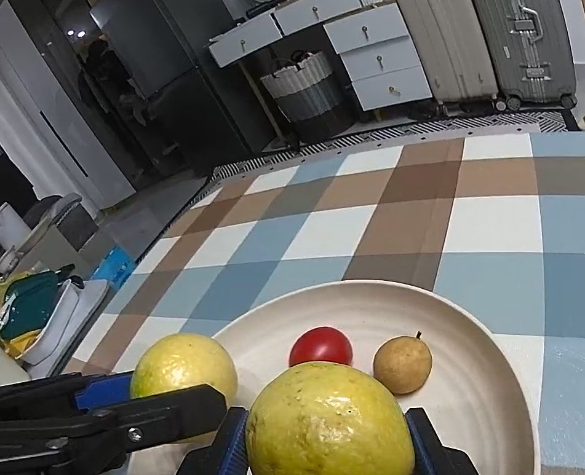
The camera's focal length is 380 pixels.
**Question:** Camera-to-pixel (428, 472) range? Answer in cm. Round it. Leave out the unit.
**Answer:** 8

**Question:** How far away does the dark fridge at pixel (167, 53) sit from the point where this was shot? Answer in cm. Round it. Leave out the unit.
**Answer:** 202

**Question:** For this image, is the camera closer to pixel (393, 136) or not, when compared with pixel (130, 50)?
**Answer:** Yes

